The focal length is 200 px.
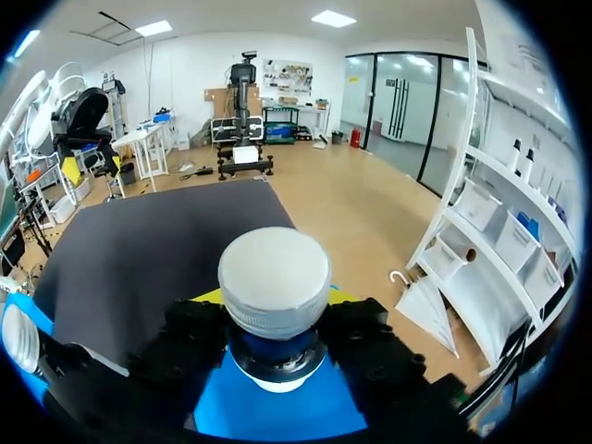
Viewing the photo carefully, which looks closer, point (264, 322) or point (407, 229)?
point (264, 322)

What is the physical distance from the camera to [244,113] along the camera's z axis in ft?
6.713

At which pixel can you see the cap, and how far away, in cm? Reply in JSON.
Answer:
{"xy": [275, 276], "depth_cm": 6.9}

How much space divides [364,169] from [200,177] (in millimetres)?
2393

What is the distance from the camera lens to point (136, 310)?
211 mm

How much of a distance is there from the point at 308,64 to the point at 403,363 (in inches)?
188.00

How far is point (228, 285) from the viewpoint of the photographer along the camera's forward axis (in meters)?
0.066

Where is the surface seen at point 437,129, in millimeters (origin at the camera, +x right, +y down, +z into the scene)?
(2349, -1342, 2122)

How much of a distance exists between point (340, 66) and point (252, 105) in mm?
2554

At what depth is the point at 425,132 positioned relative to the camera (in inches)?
92.29

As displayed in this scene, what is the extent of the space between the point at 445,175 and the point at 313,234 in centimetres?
243.5

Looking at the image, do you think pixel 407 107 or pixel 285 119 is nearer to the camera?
pixel 407 107

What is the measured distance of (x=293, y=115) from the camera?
3706mm

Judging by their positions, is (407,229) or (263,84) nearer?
(407,229)

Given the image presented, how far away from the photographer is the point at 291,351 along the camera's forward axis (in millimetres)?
74

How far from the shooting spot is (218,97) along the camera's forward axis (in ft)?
10.175

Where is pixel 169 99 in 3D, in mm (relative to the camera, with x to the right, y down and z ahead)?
(-2303, -2342, 2884)

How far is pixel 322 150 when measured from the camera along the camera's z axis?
3411 mm
